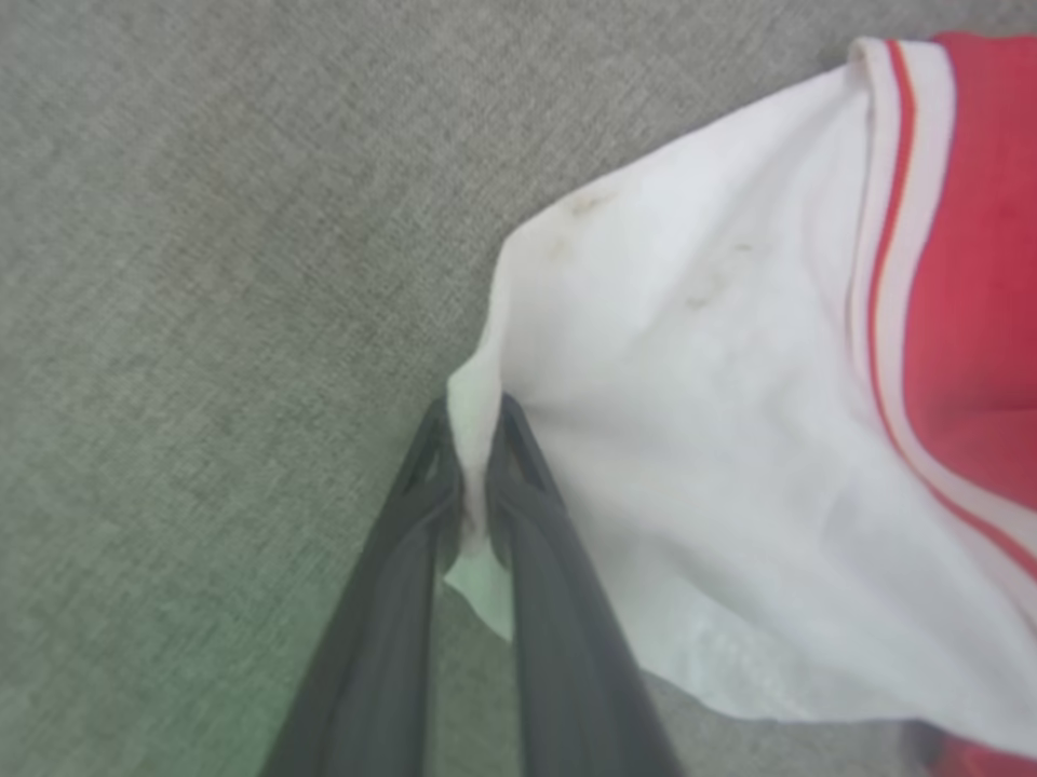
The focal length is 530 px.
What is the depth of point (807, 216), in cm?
9.7
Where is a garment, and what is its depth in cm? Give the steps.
Location: (734, 359)
Endpoints: (820, 76), (820, 719)
Apparent span = 719 - 76 = 643 px
True span ≈ 12.6 cm
Distance = focal length · true span / apparent span = 530 · 12.6 / 643 = 10.4 cm
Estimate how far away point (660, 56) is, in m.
0.095
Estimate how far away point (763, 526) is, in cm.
9.7
